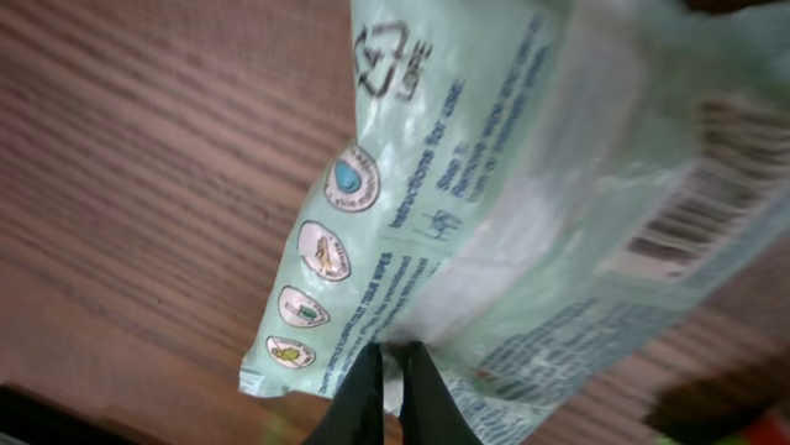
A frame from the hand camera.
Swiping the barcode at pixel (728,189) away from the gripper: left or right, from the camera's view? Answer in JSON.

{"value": "right"}

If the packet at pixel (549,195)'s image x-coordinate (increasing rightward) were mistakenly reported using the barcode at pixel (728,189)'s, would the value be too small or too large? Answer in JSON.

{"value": "too large"}

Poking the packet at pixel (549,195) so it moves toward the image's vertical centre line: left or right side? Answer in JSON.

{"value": "right"}

